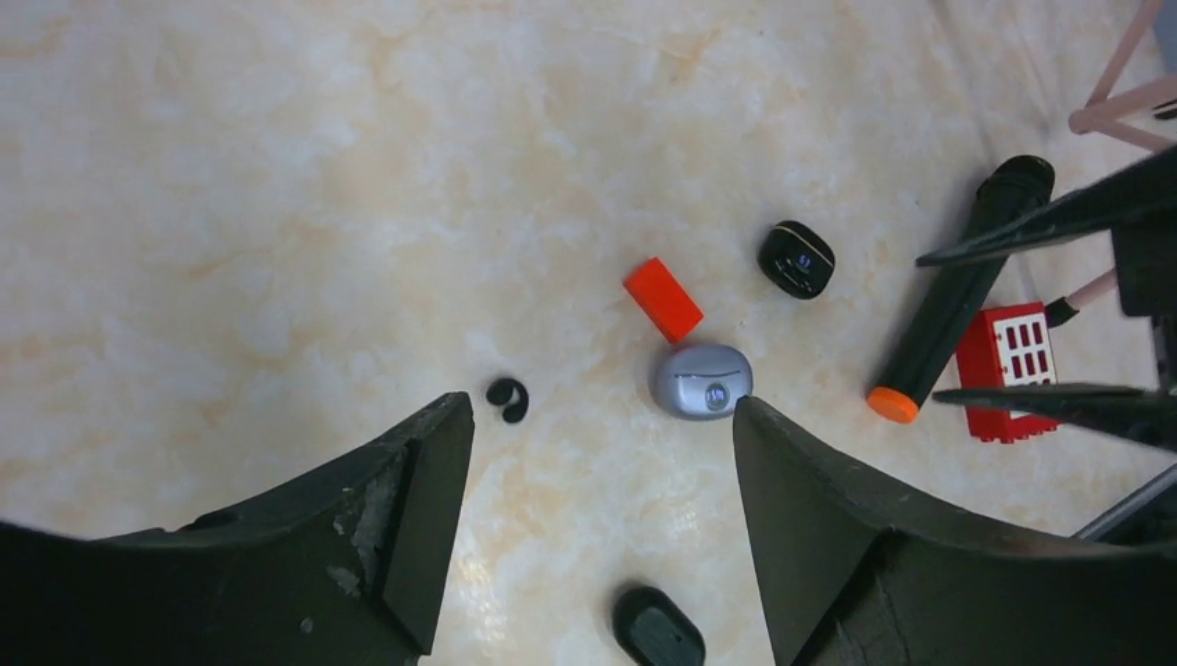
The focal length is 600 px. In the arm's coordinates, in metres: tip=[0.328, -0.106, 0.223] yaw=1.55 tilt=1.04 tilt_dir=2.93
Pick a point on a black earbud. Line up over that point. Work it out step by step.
Black earbud: at (504, 391)
Where the gripper would land: (482, 415)
Error right in the image ≈ 0.011 m
Error up in the image ≈ 0.013 m
Image right, in the arm's axes = (cos(yaw), sin(yaw)) = (cos(1.55), sin(1.55)) = (0.021, 1.000)
Image up, in the arm's axes = (-sin(yaw), cos(yaw)) = (-1.000, 0.021)
Move = error right * image right + error up * image up = 0.011 * (0.021, 1.000) + 0.013 * (-1.000, 0.021) = (-0.013, 0.011) m
New position = tip + move = (0.328, -0.106) + (-0.013, 0.011) = (0.315, -0.095) m
Distance to move = sqrt((-0.013)^2 + 0.011^2) = 0.017 m
Lined up before moving (within 0.02 m)? 0.017 < 0.02, so yes
